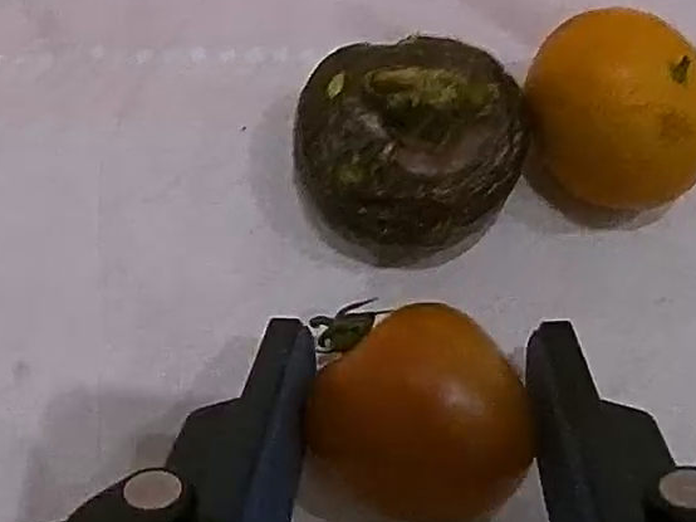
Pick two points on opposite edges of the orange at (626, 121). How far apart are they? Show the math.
True span: about 3.8 cm
Opposite edges: (616, 6), (635, 215)
Span in the image = sqrt((635 - 616)^2 + (215 - 6)^2) = 210 px
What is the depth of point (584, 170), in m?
0.132
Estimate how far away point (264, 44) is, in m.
0.152
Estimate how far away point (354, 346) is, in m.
0.109
